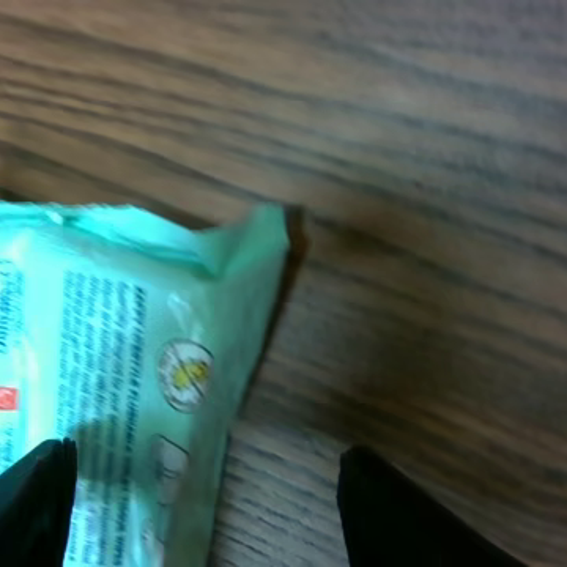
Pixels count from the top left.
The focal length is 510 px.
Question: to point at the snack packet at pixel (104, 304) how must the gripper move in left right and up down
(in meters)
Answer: 0.019 meters left; 0.028 meters up

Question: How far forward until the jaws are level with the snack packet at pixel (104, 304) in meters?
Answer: About 0.013 meters

